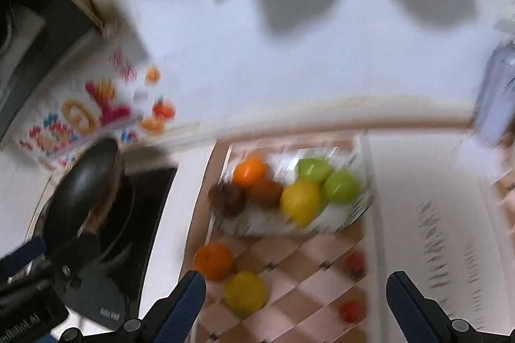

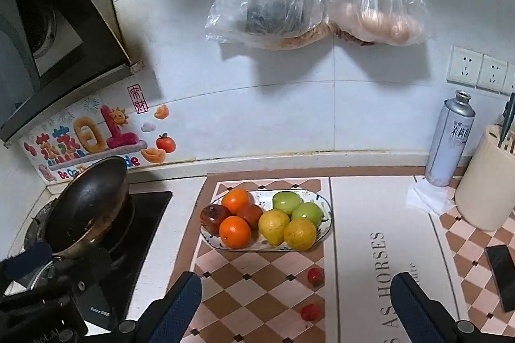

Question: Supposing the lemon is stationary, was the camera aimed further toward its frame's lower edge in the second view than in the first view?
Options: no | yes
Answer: yes

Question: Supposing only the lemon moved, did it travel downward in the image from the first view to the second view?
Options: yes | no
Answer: no

